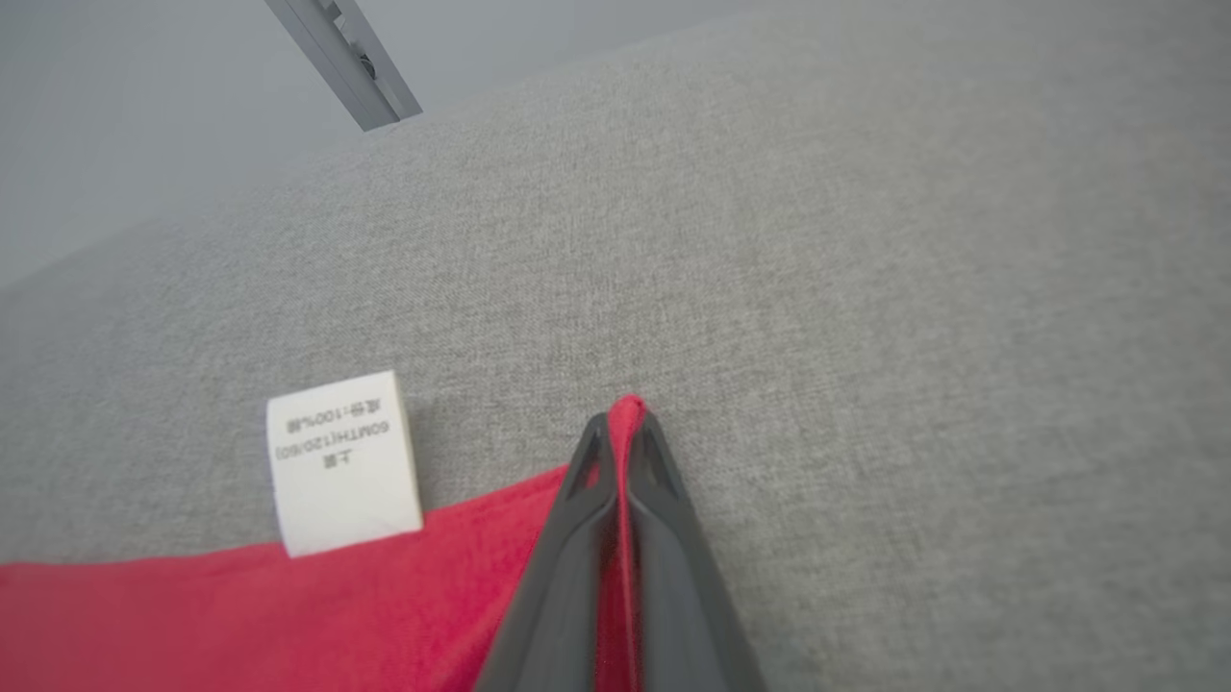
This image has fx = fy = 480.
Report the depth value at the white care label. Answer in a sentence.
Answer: That's 96 mm.
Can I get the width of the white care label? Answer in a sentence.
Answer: I'd say 28 mm.
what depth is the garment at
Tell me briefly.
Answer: Maybe 86 mm.
